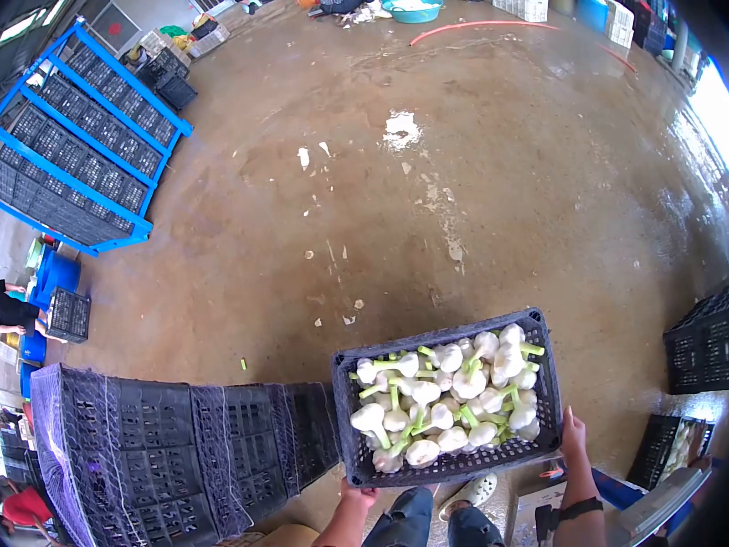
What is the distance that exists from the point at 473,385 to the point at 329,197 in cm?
104.4

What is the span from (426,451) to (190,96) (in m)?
3.733

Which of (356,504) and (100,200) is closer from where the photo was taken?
(356,504)

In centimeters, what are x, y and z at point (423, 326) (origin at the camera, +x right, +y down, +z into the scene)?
(21.7, 19.1, 99.5)

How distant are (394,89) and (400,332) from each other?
4.960 ft

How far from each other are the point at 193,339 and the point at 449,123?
70.58 inches

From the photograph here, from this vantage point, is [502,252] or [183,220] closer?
[502,252]

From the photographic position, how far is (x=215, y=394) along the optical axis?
40.7cm

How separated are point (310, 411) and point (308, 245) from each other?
2.390 ft

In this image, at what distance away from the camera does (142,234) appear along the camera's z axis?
1.556 m

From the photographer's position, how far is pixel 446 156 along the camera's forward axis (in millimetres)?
1237

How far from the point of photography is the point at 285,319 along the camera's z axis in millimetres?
1132

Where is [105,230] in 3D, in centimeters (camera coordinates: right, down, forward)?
(-194.3, -34.4, 141.4)

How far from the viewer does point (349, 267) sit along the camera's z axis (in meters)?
1.136

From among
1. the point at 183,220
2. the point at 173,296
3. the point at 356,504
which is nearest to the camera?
the point at 356,504

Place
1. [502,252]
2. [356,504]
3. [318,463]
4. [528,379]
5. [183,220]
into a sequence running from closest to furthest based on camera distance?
1. [356,504]
2. [528,379]
3. [318,463]
4. [502,252]
5. [183,220]

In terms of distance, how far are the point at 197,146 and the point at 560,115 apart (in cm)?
268.2

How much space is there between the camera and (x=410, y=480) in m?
0.429

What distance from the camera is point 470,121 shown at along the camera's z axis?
1319 mm

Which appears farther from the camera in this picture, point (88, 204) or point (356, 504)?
point (88, 204)

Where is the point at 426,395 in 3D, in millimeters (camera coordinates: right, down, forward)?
(127, 242, 514)

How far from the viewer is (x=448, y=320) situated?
3.256 ft

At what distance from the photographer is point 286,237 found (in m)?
1.265
